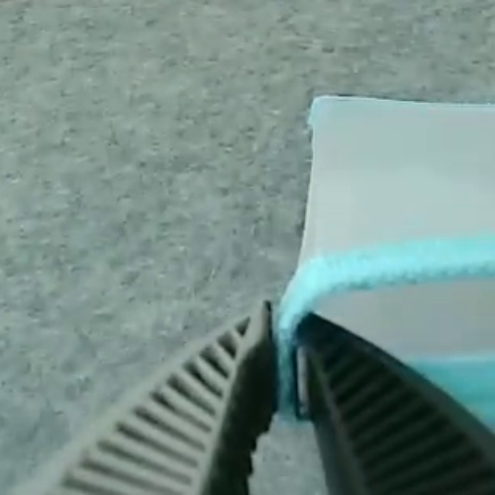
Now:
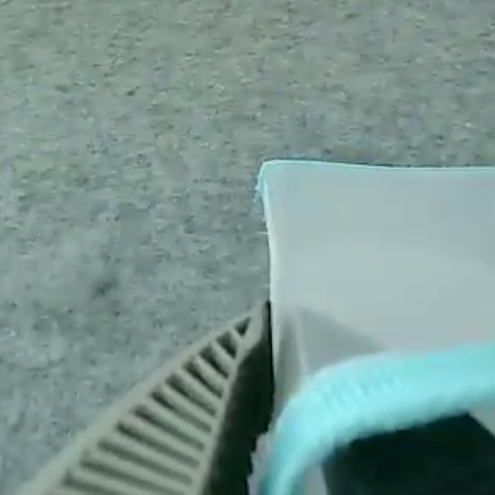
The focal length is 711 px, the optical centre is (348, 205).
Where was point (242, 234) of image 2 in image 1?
[66, 265]
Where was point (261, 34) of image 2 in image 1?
[60, 56]
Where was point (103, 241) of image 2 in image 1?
out of view
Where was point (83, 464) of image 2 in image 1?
on the gripper
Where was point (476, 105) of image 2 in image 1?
[283, 90]
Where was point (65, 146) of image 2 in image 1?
out of view
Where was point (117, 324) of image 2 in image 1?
out of view
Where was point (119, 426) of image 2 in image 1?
on the gripper
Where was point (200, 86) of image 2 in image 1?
[1, 122]
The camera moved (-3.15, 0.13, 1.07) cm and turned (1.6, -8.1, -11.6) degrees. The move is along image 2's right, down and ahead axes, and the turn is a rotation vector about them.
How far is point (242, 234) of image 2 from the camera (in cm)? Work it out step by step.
In image 1: (66, 265)
Lens distortion: small
Corrected for the turn = (66, 265) rotated by (-1.6, 8.1, 11.6) degrees = (168, 236)
Parallax in x = 168 - 242 = -74 px
Pixels from centre = 168 - 348 = -180 px
Depth = (focal length * move right - pixels from centre * move ahead) / parallax = (711 * (-3.15) - (-180) * 1.07) / (-74) = (-2239.65 - (-192.6)) / (-74) = -2047.05 / (-74) = 27.7 cm
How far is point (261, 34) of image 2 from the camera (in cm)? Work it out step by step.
In image 1: (60, 56)
Lens distortion: small
Corrected for the turn = (60, 56) rotated by (-1.6, 8.1, 11.6) degrees = (204, 40)
Parallax in x = 204 - 261 = -57 px
Pixels from centre = 204 - 348 = -144 px
Depth = (focal length * move right - pixels from centre * move ahead) / parallax = (711 * (-3.15) - (-144) * 1.07) / (-57) = (-2239.65 - (-154.08)) / (-57) = -2085.57 / (-57) = 36.6 cm
